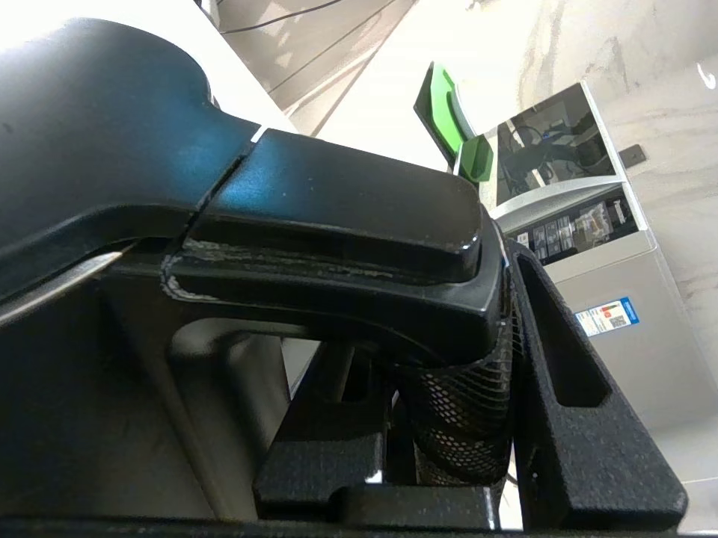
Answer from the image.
Please determine whether point (703, 208) is closer to the camera than point (642, 184). -> Yes
If you stretched a string from point (672, 281) straight to point (697, 116), how long would it be (centimetres)? Digits only. -> 93.5
How far is point (510, 142) from where the picture was taken (centimetres)? Digits only. -> 85.0
camera to point (627, 270) distance pls
Report lengths in centimetres. Digits only. -> 49.6
